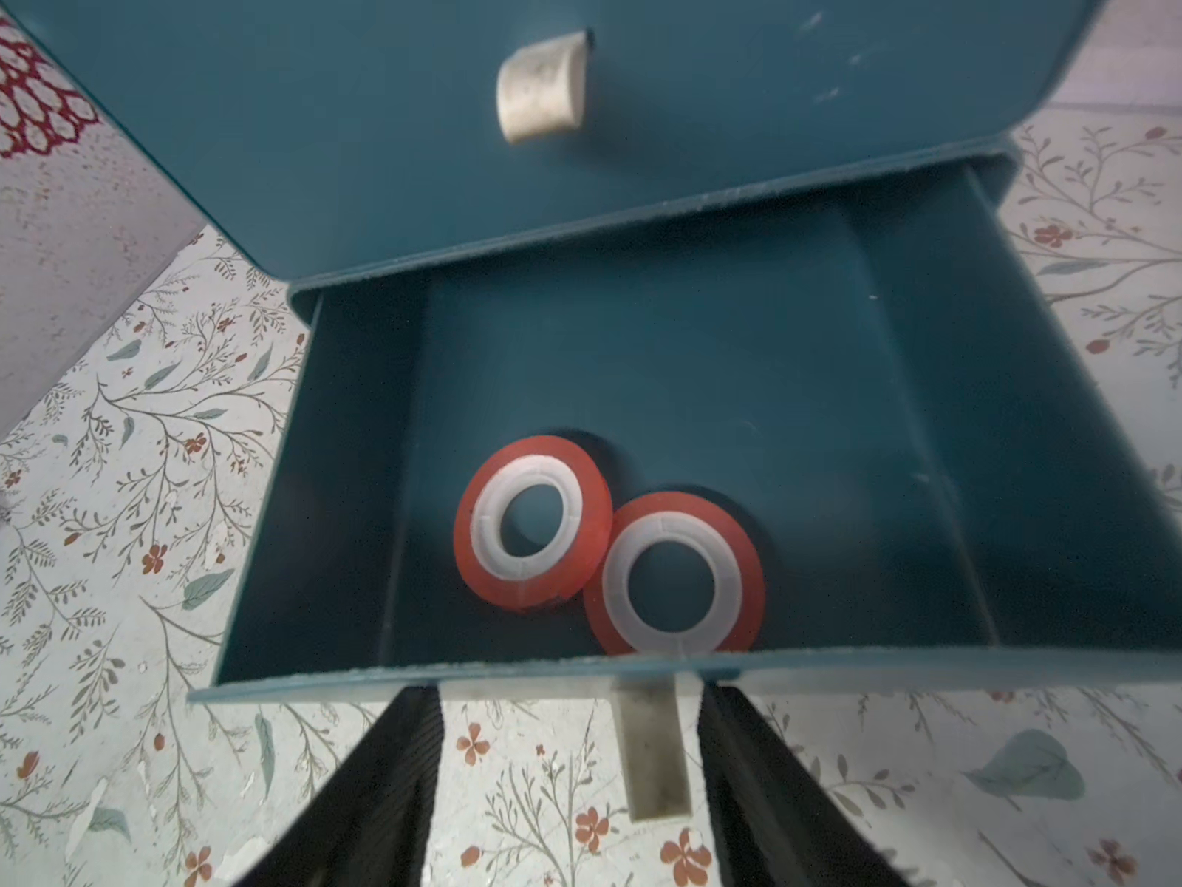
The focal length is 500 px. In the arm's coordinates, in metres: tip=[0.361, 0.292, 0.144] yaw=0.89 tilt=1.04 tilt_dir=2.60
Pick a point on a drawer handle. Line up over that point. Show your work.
Drawer handle: pixel (652, 756)
Where the gripper would land: (644, 746)
Error right in the image ≈ 0.014 m
Error up in the image ≈ -0.006 m
Image right, in the arm's axes = (cos(yaw), sin(yaw)) = (cos(0.89), sin(0.89)) = (0.629, 0.777)
Image up, in the arm's axes = (-sin(yaw), cos(yaw)) = (-0.777, 0.629)
Move = error right · image right + error up · image up = 0.014 · (0.629, 0.777) + (-0.006) · (-0.777, 0.629) = (0.013, 0.007) m
New position = tip + move = (0.361, 0.292) + (0.013, 0.007) = (0.374, 0.299) m
Length of the move = √(0.013² + 0.007²) = 0.015 m
Lined up before moving (within 0.02 m)? 0.015 < 0.02, so yes
